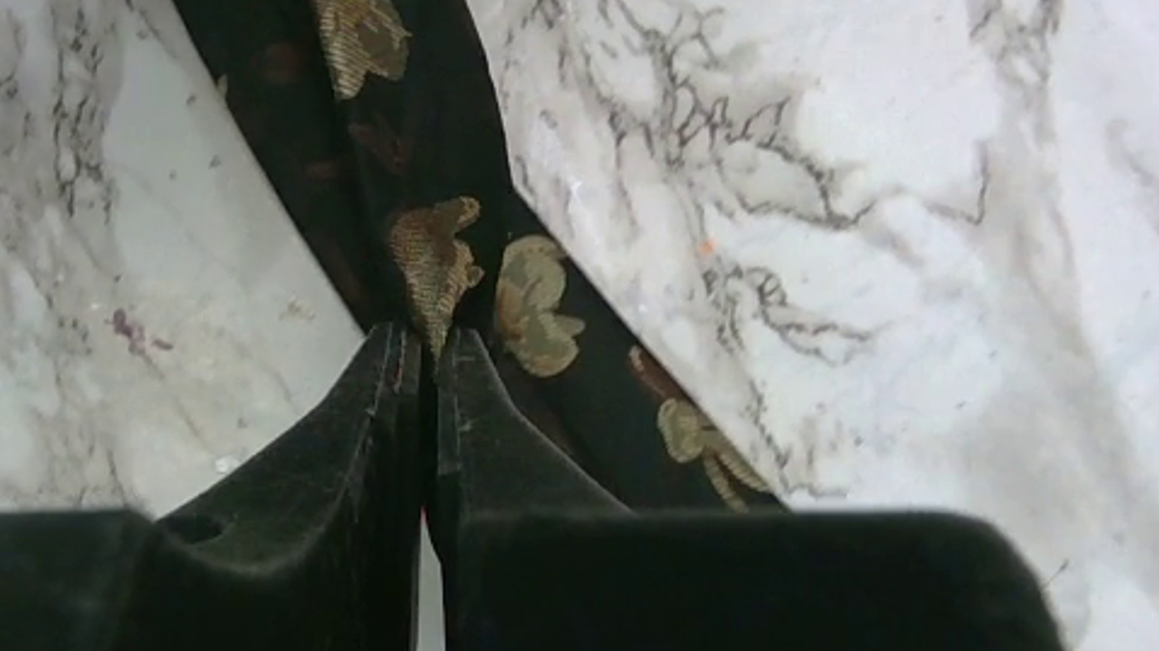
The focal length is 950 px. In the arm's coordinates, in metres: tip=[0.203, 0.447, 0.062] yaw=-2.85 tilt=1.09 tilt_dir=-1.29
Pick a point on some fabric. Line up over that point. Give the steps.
Fabric: at (407, 124)
Spot straight below the gripper: (430, 353)
Gap right in the picture: about -0.004 m
Gap up in the picture: about 0.040 m
Picture right, in the arm's axes = (cos(yaw), sin(yaw)) = (cos(-2.85), sin(-2.85)) = (-0.958, -0.287)
Picture up, in the arm's axes = (-sin(yaw), cos(yaw)) = (0.287, -0.958)
Move = gap right * picture right + gap up * picture up = -0.004 * (-0.958, -0.287) + 0.040 * (0.287, -0.958) = (0.015, -0.037) m
Target = tip + move = (0.203, 0.447) + (0.015, -0.037) = (0.218, 0.410) m
Length of the move = sqrt(0.015^2 + (-0.037)^2) = 0.040 m
Already lined up (within 0.02 m)? 0.040 >= 0.02, so no
